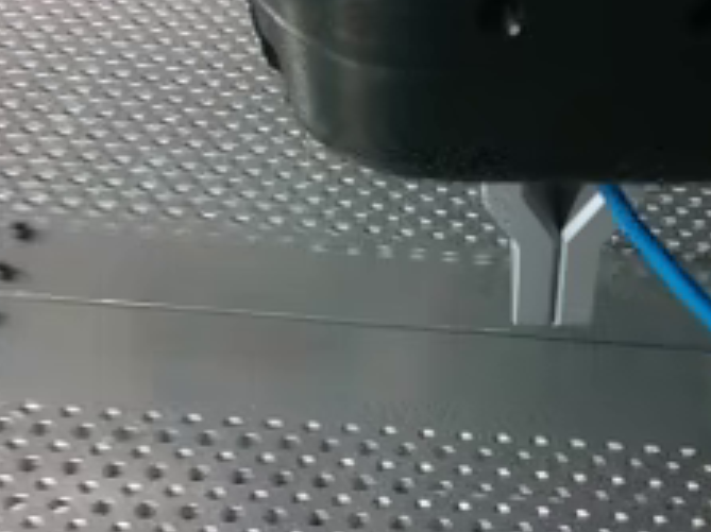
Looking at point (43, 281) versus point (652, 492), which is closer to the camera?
point (652, 492)

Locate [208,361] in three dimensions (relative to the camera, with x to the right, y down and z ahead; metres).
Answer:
(-0.077, 0.051, 0.534)

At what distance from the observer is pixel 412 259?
584 mm

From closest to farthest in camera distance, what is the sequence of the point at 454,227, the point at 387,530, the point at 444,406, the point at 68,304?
the point at 387,530, the point at 444,406, the point at 68,304, the point at 454,227

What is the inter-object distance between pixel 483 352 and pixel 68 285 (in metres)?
0.234

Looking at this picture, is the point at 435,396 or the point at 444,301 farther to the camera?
the point at 444,301

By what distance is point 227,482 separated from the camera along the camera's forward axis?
0.489 metres

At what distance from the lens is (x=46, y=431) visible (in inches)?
20.12

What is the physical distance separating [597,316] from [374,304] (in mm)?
132

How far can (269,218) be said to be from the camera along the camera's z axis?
0.602m

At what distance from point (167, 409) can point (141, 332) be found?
52 mm

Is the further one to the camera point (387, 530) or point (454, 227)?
point (454, 227)

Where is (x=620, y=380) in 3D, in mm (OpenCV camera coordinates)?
(148, 65, 530)

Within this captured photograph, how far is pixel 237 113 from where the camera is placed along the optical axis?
0.662 m

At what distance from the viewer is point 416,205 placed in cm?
61.3

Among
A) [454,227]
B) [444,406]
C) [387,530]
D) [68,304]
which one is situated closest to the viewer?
[387,530]

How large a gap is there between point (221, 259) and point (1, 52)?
0.787 ft

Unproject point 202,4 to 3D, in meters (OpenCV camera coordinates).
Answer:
(-0.112, -0.194, 0.737)

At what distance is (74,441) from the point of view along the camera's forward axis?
503 mm

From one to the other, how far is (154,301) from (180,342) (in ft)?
0.107

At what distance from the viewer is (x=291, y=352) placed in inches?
21.23

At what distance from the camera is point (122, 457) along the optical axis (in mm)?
497

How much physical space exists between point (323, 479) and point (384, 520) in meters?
0.037
